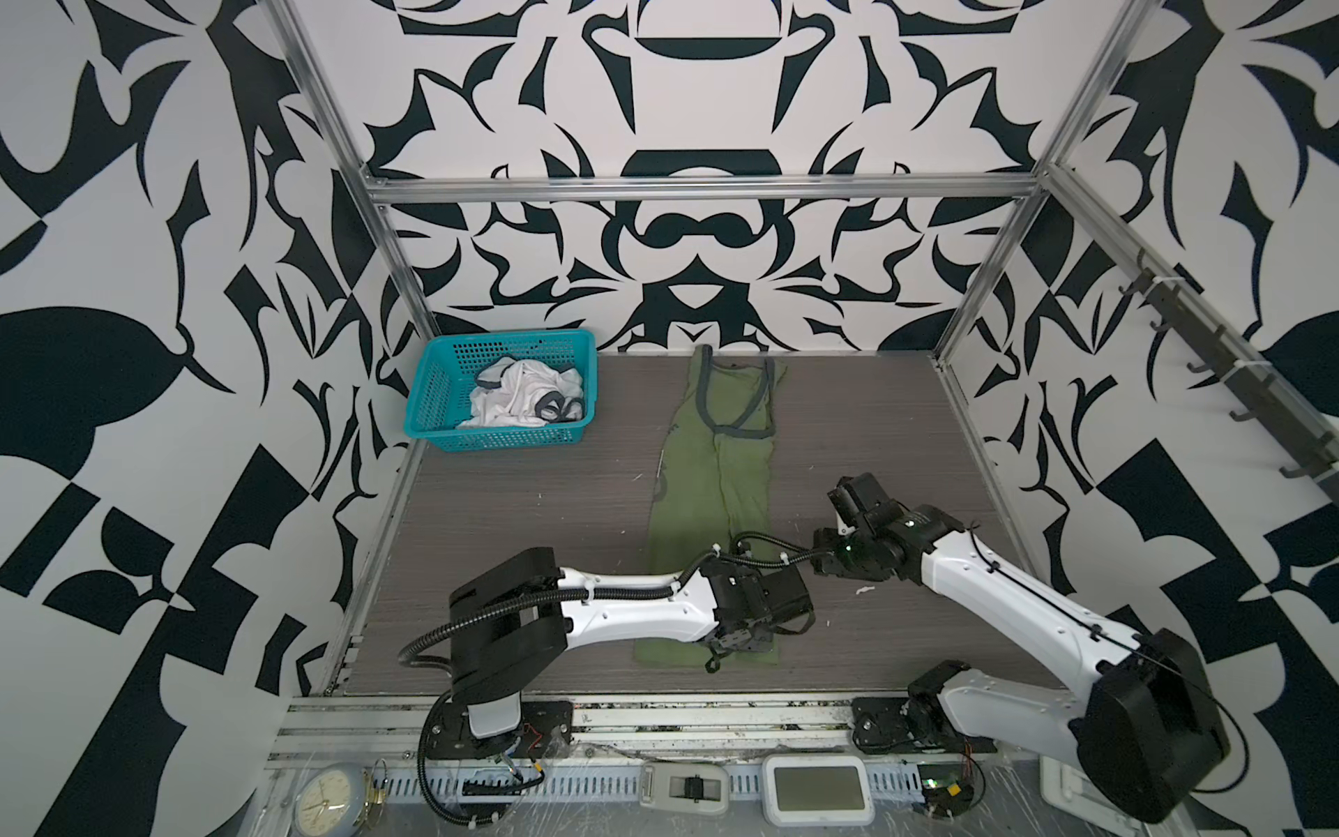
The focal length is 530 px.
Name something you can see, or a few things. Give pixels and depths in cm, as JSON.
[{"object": "white grey tank top", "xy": [508, 392], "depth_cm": 103.3}, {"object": "small green circuit board", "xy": [947, 788], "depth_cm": 71.5}, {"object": "white digital display", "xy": [797, 789], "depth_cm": 66.9}, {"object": "teal plastic basket", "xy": [443, 376], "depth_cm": 112.7}, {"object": "analog clock", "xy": [339, 789], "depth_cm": 67.4}]
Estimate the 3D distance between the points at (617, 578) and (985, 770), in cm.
61.9
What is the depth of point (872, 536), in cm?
65.4
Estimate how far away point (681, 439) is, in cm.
107.2
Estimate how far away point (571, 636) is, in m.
0.44
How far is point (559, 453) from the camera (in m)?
1.05
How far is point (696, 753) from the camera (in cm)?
74.1
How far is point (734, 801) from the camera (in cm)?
70.4
